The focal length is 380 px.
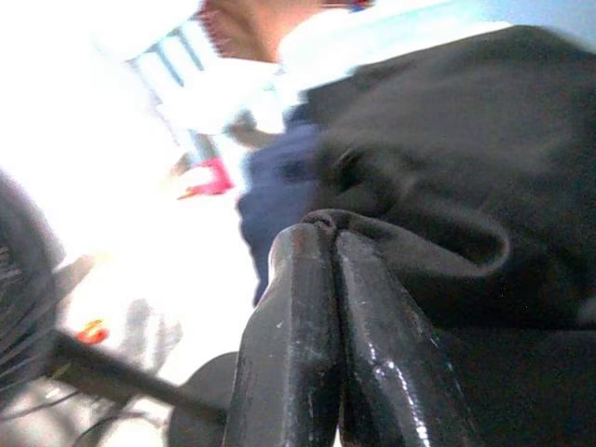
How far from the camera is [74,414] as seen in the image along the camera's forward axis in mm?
919

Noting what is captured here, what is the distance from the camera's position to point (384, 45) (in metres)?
0.433

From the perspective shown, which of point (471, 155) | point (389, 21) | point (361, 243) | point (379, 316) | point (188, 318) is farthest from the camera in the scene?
point (188, 318)

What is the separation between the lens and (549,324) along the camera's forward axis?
94mm

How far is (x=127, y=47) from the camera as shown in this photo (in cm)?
106.2

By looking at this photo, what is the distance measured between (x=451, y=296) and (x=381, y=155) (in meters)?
0.046

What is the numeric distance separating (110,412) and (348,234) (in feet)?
3.389

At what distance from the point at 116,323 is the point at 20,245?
0.879 metres

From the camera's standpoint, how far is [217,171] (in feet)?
4.015

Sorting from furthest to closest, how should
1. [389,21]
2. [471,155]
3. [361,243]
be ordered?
1. [389,21]
2. [471,155]
3. [361,243]

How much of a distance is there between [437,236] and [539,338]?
1.39 inches

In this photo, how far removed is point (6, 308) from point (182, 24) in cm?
111.2

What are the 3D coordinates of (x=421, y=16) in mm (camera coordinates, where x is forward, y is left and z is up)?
(413, -133, 227)

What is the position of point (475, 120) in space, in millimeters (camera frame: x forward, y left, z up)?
(119, -56, 32)

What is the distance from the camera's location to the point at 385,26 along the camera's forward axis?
1.391ft

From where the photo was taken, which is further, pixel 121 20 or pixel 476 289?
pixel 121 20

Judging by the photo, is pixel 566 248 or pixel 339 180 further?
pixel 339 180

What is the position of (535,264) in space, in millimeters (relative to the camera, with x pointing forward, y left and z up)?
(89, -56, -10)

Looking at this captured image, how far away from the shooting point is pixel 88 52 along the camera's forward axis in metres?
1.035

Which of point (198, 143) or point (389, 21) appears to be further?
point (198, 143)

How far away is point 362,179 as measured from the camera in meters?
0.116

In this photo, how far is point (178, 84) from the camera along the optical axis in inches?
47.85

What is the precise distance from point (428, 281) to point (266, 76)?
3.715 ft
